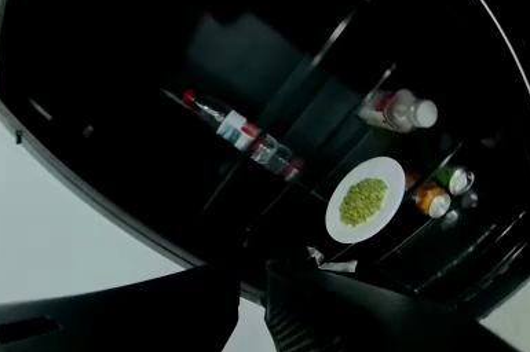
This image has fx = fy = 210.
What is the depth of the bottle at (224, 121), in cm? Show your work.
Physical size ≈ 18.0 cm
Opposite edges: (184, 92), (254, 142)
Apparent size = √((254 - 184)² + (142 - 92)²) = 86 px
Depth = focal length × physical size / apparent size = 210 × 18.0 / 86 = 44.0 cm
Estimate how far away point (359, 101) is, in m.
0.397
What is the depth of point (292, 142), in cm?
44.9
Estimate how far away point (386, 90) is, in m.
0.328
